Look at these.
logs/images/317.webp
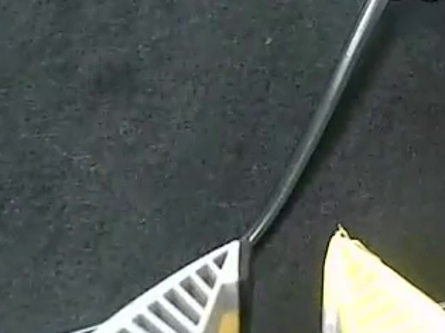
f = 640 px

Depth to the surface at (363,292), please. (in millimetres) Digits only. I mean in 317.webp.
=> 115
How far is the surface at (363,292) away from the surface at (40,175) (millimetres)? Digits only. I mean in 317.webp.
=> 92
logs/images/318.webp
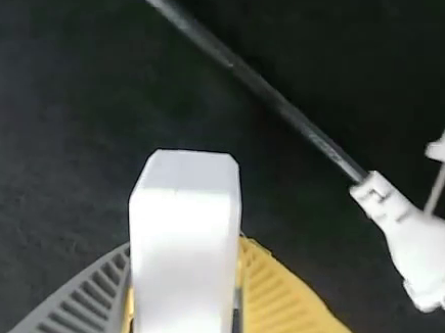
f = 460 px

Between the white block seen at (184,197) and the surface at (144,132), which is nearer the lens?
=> white block seen at (184,197)
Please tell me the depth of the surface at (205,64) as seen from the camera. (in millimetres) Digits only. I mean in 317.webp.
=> 175
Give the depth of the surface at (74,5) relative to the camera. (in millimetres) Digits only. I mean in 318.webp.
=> 122
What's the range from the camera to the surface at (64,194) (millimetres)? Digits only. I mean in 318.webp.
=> 139
